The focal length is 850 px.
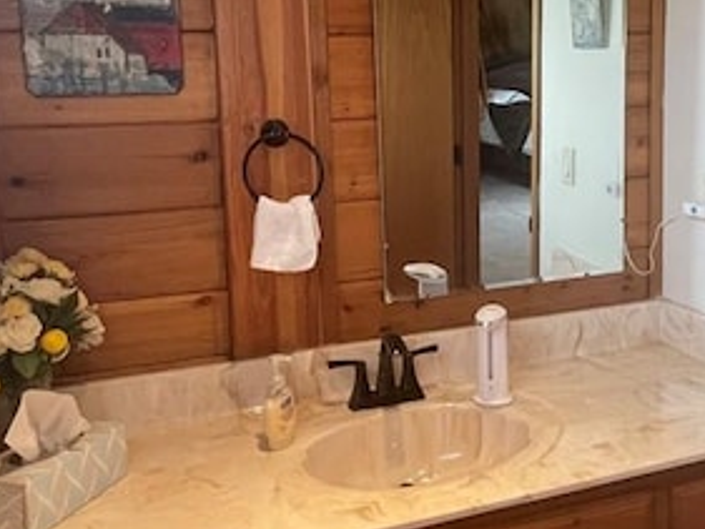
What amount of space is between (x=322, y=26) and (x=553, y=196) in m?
0.70

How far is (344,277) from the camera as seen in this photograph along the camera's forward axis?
6.21 feet

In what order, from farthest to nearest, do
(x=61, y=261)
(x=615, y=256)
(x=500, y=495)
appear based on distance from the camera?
(x=615, y=256), (x=61, y=261), (x=500, y=495)

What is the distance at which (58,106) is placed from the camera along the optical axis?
167cm

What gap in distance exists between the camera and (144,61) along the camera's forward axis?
168cm

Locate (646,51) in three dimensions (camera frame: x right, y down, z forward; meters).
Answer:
(0.72, -0.52, 1.96)

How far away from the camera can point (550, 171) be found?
2.00 metres

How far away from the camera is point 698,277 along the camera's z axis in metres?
1.96

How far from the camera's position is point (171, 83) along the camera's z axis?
1.71 metres

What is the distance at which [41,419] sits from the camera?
149 centimetres

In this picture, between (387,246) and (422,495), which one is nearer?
(422,495)

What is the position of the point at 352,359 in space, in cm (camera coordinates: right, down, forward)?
(1, 20, 189)

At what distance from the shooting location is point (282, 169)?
1.79m

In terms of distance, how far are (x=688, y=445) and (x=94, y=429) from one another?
42.8 inches

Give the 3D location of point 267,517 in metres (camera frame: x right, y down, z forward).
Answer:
(-0.13, 0.41, 1.44)

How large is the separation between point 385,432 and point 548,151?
29.9 inches

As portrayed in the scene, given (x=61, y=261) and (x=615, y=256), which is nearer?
(x=61, y=261)

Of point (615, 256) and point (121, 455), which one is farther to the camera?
point (615, 256)

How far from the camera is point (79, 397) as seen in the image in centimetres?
177

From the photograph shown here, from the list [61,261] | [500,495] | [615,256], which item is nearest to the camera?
[500,495]

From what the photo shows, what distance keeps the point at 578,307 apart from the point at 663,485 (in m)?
0.58

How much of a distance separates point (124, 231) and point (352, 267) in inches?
18.8

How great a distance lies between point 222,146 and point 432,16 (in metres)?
0.54
